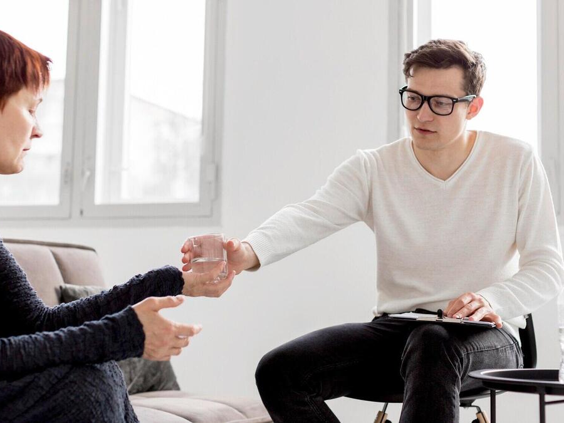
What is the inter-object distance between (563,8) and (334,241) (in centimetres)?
130

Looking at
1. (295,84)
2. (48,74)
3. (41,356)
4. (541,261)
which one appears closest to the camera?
(41,356)

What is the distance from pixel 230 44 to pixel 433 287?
1818mm

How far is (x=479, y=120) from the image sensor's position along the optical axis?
326 cm

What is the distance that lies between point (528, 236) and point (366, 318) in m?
1.13

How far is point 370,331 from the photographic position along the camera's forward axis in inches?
83.4

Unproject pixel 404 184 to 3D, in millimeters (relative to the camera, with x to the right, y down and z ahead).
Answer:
(367, -81, 2329)

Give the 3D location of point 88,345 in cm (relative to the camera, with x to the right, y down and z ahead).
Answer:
(-31, 22, 125)

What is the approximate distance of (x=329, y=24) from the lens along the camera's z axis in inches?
133

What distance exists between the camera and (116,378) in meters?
1.37

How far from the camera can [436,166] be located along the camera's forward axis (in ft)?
7.63

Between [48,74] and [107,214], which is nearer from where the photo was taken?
[48,74]

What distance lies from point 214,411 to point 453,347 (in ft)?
2.68

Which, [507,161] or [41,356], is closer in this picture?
[41,356]

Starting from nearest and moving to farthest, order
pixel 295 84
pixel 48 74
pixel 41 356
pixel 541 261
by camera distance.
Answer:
pixel 41 356 → pixel 48 74 → pixel 541 261 → pixel 295 84

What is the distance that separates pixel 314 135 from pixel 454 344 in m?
1.69

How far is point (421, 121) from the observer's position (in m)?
2.26

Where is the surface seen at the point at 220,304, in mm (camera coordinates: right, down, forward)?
(-274, 419, 3476)

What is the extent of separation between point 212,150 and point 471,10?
4.26 ft

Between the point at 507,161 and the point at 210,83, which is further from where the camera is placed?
the point at 210,83

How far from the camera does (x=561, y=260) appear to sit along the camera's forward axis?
2143mm

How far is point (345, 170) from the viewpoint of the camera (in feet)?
7.89

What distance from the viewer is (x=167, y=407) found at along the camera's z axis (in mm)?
2237
